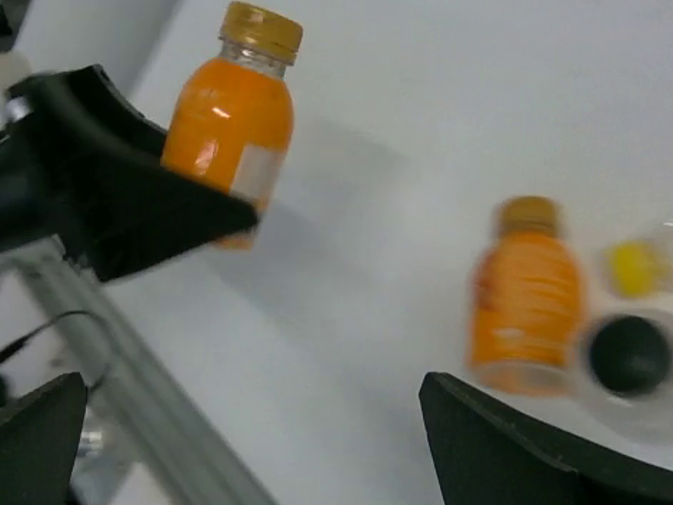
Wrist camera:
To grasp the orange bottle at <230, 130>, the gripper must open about 5.8 cm.
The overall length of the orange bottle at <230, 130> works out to 8.9 cm.
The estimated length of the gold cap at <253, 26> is 4.0 cm.
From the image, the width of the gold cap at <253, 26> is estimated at 2.0 cm.
